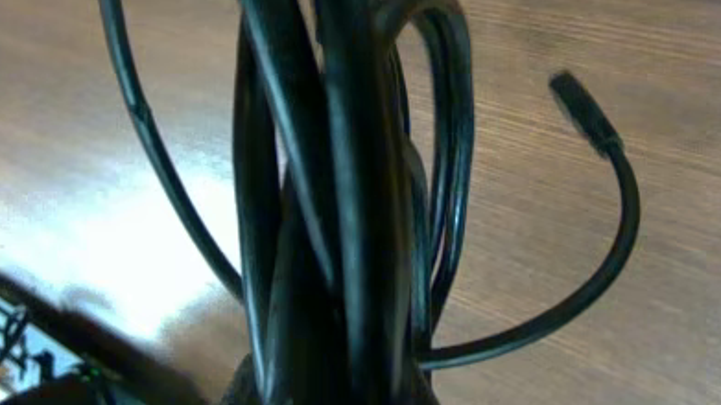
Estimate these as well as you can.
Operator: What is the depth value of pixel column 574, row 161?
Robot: It's roughly 28.6 centimeters from the lens.
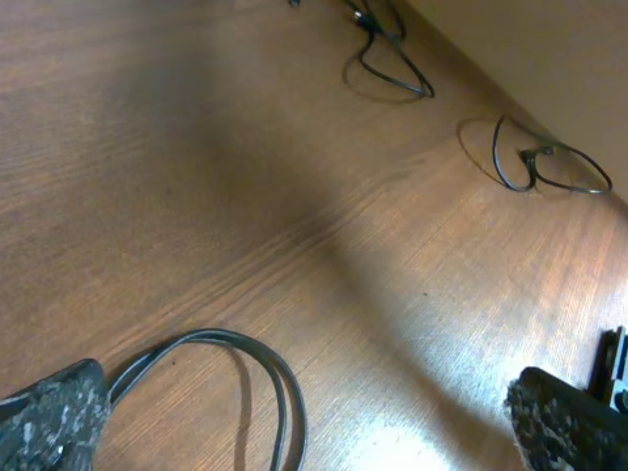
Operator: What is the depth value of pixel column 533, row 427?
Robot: It's roughly 8.8 centimeters from the lens.
